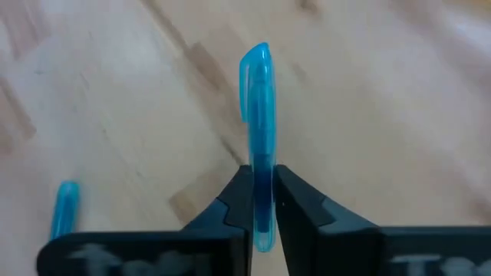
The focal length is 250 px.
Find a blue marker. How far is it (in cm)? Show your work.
Pixel: (67, 198)
Opposite edges: (55, 209), (76, 213)
Size in pixels = √((76 - 55)² + (213 - 209)²) = 21 px
Actual size ≈ 1.1 cm
Distance = focal length × actual size / size in pixels = 250 × 1.1 / 21 = 13.1 cm
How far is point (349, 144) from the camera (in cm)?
12.8
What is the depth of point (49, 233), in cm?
14.1
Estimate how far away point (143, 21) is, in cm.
14.9
